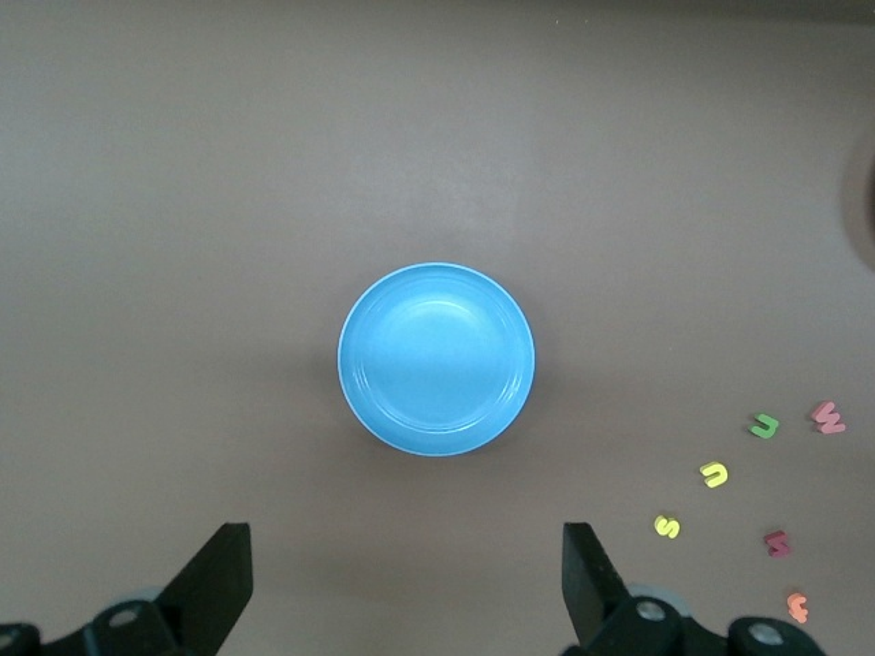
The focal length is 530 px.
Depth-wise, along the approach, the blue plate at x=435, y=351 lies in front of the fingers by 0.39 meters.
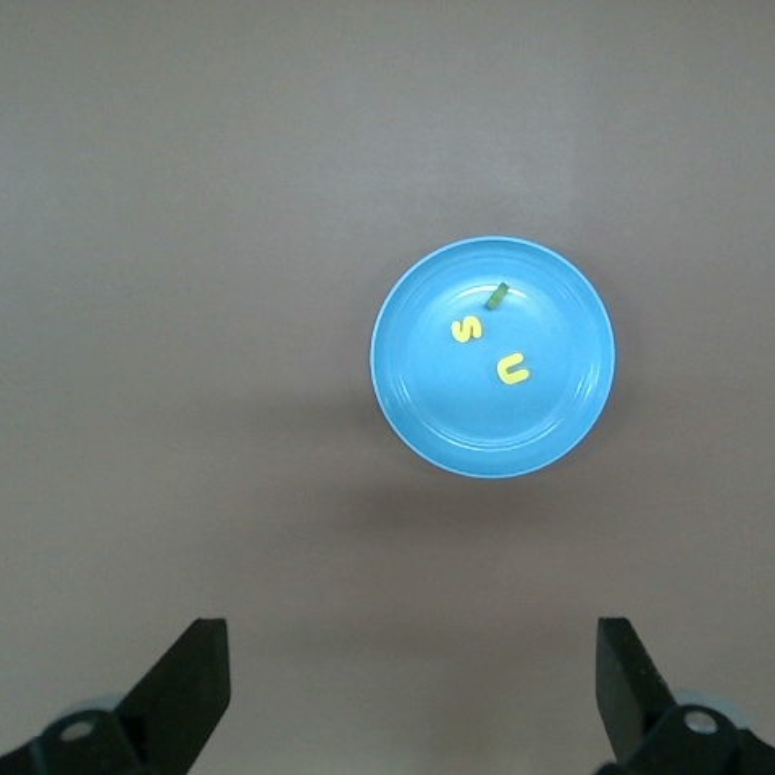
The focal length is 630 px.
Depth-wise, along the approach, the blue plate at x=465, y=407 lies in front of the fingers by 0.37 meters.
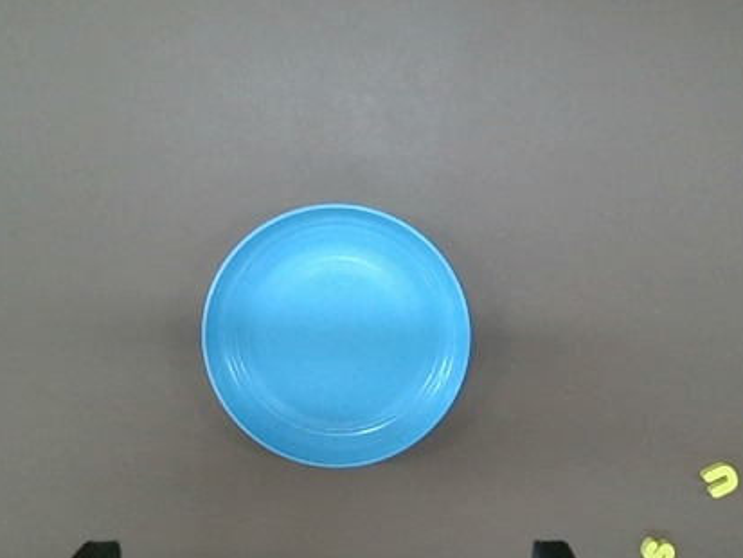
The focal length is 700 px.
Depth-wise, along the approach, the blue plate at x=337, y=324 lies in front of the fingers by 0.37 meters.
